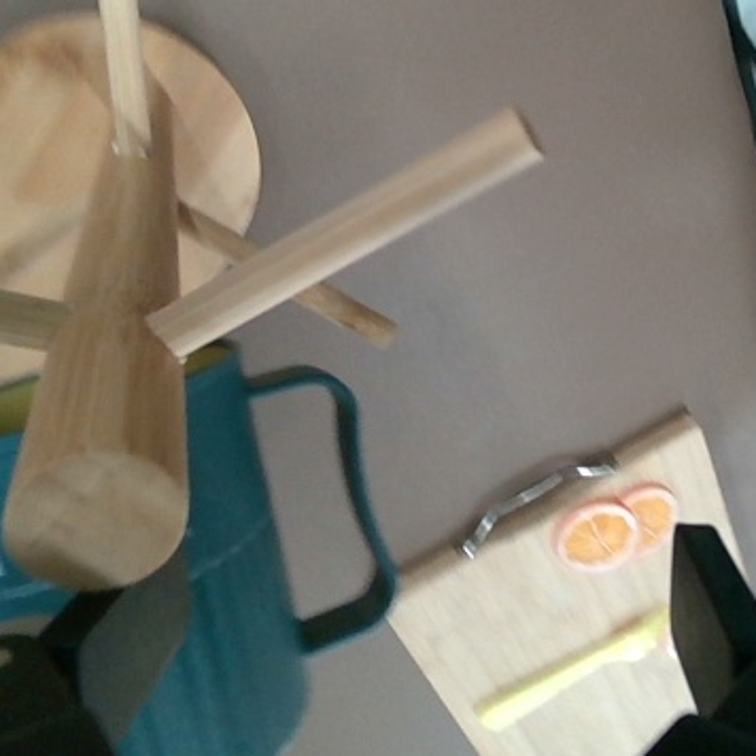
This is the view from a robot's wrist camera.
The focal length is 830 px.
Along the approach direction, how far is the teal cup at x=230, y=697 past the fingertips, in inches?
0.2
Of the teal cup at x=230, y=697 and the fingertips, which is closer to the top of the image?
the fingertips
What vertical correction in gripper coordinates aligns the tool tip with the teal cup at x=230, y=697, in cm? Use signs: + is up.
-3.1
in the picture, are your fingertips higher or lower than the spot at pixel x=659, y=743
higher
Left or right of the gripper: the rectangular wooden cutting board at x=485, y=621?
right
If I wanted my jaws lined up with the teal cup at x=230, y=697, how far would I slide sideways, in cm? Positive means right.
-4.2
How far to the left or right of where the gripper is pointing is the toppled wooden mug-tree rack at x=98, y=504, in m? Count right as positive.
-0.044
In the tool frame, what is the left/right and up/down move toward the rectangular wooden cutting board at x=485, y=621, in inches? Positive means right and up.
0.5, -8.3
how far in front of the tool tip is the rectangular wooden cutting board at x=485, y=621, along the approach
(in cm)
36.6
